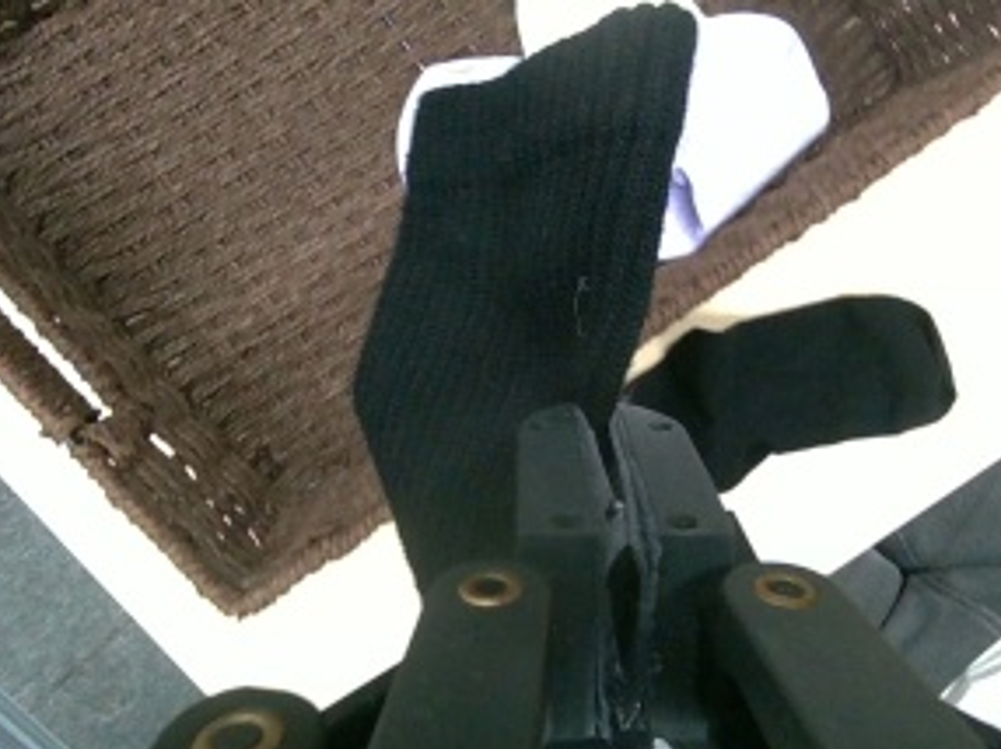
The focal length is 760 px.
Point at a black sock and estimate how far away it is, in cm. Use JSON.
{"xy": [824, 376], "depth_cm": 41.0}
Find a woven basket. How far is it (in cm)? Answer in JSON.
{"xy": [131, 148], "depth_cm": 34.2}
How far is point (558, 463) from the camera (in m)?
0.095
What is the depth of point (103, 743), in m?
1.126
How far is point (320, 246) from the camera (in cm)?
36.2
